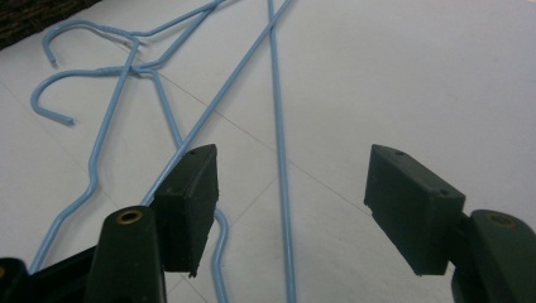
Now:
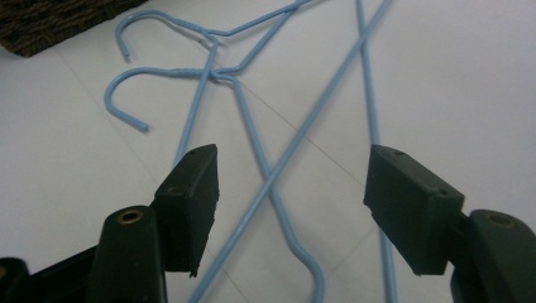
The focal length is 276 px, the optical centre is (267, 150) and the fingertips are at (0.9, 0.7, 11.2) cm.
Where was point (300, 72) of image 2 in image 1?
[215, 60]
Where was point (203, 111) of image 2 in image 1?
[125, 102]
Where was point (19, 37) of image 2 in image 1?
out of view
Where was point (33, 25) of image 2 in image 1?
out of view
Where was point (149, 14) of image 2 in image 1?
[77, 24]
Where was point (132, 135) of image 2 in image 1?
[57, 129]
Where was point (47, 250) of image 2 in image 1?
out of view
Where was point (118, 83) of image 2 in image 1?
[45, 87]
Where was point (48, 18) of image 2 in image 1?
out of view
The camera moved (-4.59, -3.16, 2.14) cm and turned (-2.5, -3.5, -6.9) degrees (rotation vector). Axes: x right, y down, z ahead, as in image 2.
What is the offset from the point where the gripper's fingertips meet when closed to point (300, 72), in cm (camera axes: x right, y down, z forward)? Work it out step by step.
Match in image 1: (215, 60)
Lens distortion: small
Without the rotation = (215, 60) rotated by (2.5, 3.5, 6.9) degrees = (244, 43)
Disparity in x = 244 - 300 = -56 px
Pixels from centre = 244 - 267 = -23 px
Depth = (focal length * move right - pixels from centre * move ahead) / disparity = (276 * (-4.59) - (-23) * 2.14) / (-56) = (-1266.84 - (-49.22)) / (-56) = -1217.62 / (-56) = 21.7 cm
Right of the camera = (x - centre x) * depth / focal length = (300 - 267) * 21.7 / 276 = 2.6 cm
Down from the camera = (y - centre y) * depth / focal length = (72 - 150) * 21.7 / 276 = -6.1 cm
From the fingertips = (right, down, depth) - fingertips = (2.6, -6.1, 21.7) - (0.9, 0.7, 11.2) = (1.7, -6.8, 10.5) cm
Between the fingers? no
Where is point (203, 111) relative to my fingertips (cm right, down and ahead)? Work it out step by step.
Match in image 1: (125, 102)
Lens distortion: small
Without the rotation = (125, 102) rotated by (2.5, 3.5, 6.9) degrees = (152, 76)
Disparity in x = 152 - 203 = -51 px
Pixels from centre = 152 - 267 = -115 px
Depth = (focal length * move right - pixels from centre * move ahead) / disparity = (276 * (-4.59) - (-115) * 2.14) / (-51) = (-1266.84 - (-246.1)) / (-51) = -1020.74 / (-51) = 20.0 cm
Right of the camera = (x - centre x) * depth / focal length = (203 - 267) * 20.0 / 276 = -4.6 cm
Down from the camera = (y - centre y) * depth / focal length = (111 - 150) * 20.0 / 276 = -2.8 cm
From the fingertips = (right, down, depth) - fingertips = (-4.6, -2.8, 20.0) - (0.9, 0.7, 11.2) = (-5.5, -3.5, 8.8) cm
Between the fingers? no
